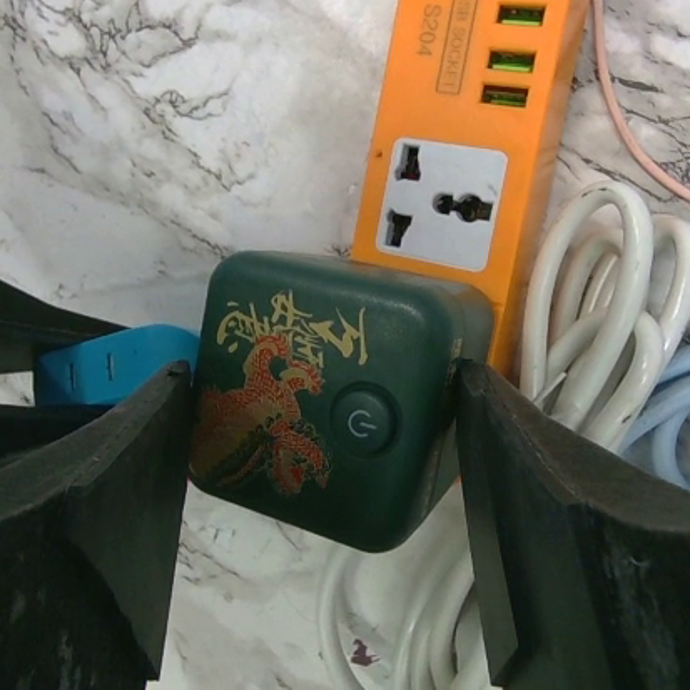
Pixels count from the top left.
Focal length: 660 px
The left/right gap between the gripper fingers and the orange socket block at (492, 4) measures 4.1 cm to the right.
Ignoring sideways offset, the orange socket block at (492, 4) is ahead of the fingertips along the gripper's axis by 9.5 cm.
